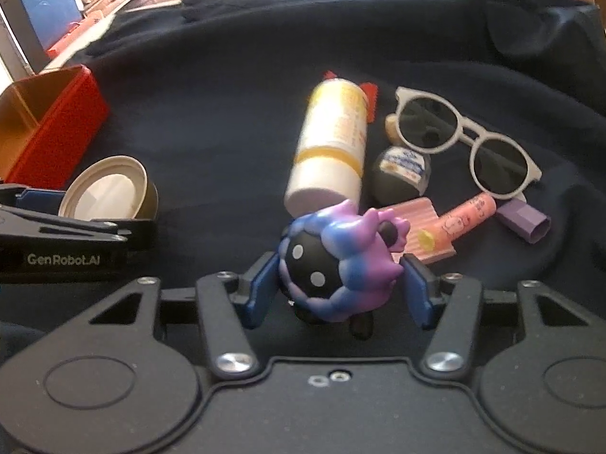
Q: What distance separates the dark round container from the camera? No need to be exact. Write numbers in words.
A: Two hundred thirty-eight millimetres
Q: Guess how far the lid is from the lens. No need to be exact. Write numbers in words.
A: Two hundred one millimetres
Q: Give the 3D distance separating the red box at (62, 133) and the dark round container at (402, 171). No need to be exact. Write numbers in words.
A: Three hundred nine millimetres
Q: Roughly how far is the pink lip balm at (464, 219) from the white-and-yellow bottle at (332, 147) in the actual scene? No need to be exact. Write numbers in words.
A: Ninety-three millimetres
